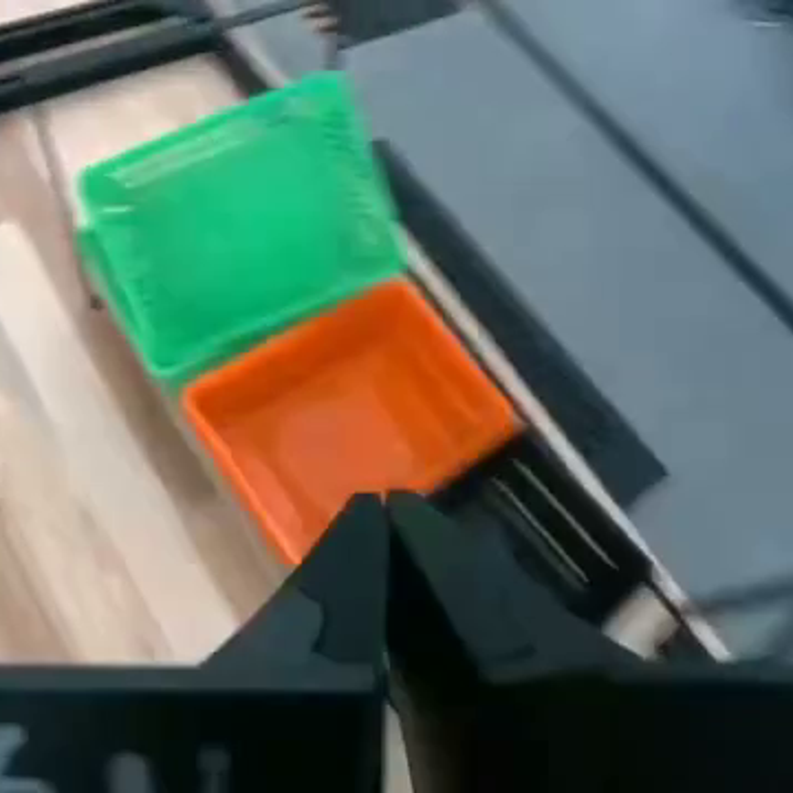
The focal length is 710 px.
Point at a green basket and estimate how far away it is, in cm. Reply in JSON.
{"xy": [241, 212], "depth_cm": 42.5}
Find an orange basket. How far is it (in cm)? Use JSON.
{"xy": [357, 406], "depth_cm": 45.6}
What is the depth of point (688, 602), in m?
0.479
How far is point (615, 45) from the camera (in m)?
2.273
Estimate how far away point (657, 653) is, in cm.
46.2
